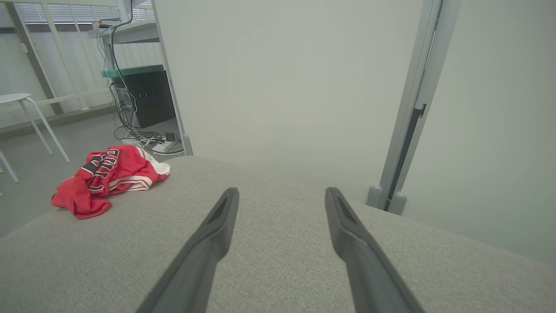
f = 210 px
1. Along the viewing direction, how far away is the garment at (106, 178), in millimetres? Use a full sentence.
Measured from the camera, the garment at (106, 178) is 425 millimetres away.
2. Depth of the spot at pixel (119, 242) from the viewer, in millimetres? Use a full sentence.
Looking through the camera, the spot at pixel (119, 242) is about 325 millimetres away.
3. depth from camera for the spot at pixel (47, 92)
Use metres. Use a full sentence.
The distance from the camera to the spot at pixel (47, 92) is 2.303 metres.
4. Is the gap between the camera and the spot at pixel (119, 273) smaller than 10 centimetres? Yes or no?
No.
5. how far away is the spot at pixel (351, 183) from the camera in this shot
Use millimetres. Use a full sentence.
In camera coordinates, the spot at pixel (351, 183) has a depth of 733 millimetres.
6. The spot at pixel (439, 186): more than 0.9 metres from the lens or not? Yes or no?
No.
